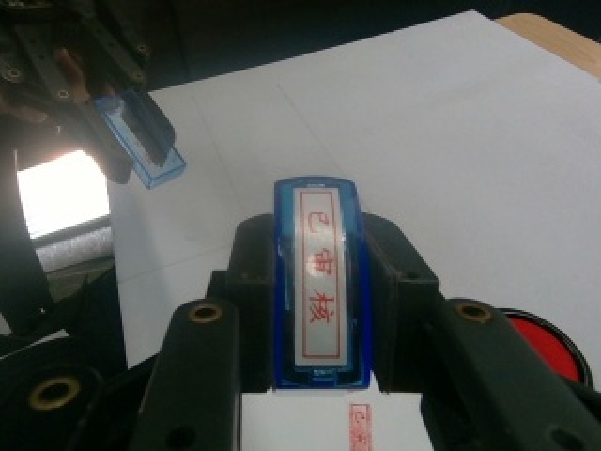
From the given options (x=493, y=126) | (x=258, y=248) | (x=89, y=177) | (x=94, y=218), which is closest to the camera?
(x=258, y=248)

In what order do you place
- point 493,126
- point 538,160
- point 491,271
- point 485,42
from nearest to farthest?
1. point 491,271
2. point 538,160
3. point 493,126
4. point 485,42

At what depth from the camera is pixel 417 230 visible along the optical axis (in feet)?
1.034

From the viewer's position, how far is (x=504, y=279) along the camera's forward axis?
0.284m

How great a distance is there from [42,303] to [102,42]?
0.385 m

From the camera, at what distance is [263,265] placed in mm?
81

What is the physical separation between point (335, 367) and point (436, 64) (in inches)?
18.07

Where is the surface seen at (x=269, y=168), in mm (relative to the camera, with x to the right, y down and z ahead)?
(-28, -52, 368)

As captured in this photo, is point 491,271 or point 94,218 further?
point 94,218

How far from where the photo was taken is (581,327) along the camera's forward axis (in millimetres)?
259

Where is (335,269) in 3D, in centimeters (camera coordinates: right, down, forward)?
(0.7, 0.9, 8.8)

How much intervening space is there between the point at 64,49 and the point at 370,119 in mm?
274

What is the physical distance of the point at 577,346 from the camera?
0.778 feet

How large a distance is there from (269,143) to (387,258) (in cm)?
32.3

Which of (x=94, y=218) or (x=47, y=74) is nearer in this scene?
(x=47, y=74)

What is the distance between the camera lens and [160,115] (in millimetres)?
222

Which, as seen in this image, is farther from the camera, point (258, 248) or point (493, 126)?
point (493, 126)

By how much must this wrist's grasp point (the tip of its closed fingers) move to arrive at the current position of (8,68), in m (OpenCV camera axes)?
(-0.141, -0.081, 0.072)

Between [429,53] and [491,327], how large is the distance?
0.484 metres

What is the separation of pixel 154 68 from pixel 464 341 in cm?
131.0

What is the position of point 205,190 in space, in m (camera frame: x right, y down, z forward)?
(-0.083, -0.030, 0.353)

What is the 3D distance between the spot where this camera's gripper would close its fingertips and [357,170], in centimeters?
25.9

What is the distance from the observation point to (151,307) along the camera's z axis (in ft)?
0.919

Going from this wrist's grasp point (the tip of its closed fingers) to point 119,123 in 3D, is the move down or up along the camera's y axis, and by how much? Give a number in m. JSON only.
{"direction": "up", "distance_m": 0.060}

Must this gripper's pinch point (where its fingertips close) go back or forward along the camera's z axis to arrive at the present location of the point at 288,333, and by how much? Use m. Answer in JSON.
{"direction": "back", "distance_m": 0.028}

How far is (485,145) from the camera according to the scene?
0.374 m

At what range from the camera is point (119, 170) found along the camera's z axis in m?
0.197
